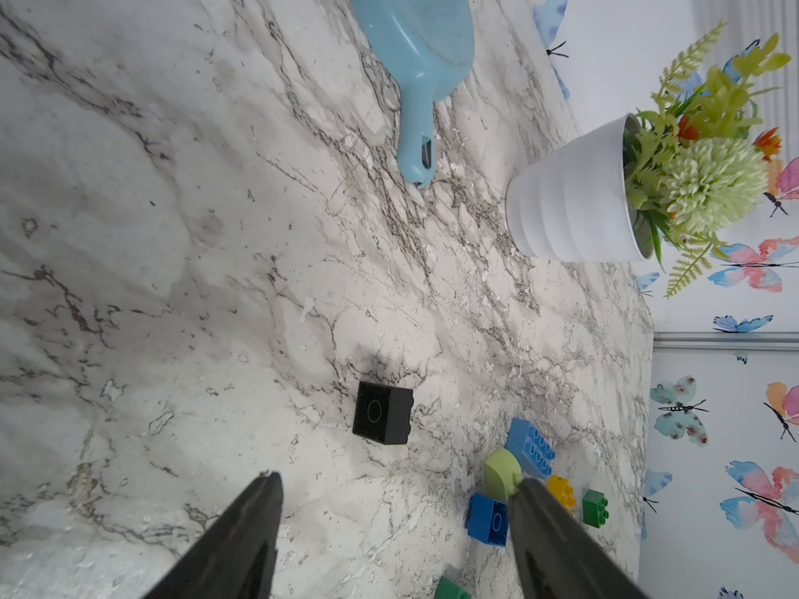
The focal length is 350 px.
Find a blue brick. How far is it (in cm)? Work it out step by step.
Position in the image: (529, 446)
Edge pixels: (510, 425), (551, 475)
Span in the image = √((551 - 510)² + (475 - 425)²) = 65 px
Real span ≈ 6.9 cm
Depth = focal length × real span / span in the image = 350 × 6.9 / 65 = 37.2 cm
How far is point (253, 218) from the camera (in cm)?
19.3
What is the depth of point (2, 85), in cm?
13.1
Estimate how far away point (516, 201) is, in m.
0.374
